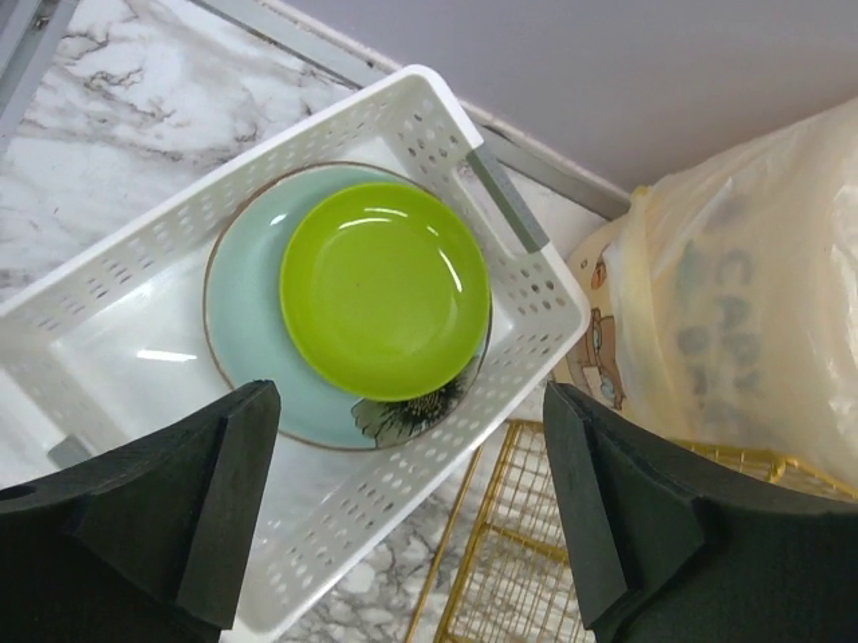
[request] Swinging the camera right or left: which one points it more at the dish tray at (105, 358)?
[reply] left
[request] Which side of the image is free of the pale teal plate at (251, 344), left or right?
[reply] right
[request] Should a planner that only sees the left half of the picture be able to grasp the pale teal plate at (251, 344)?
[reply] yes
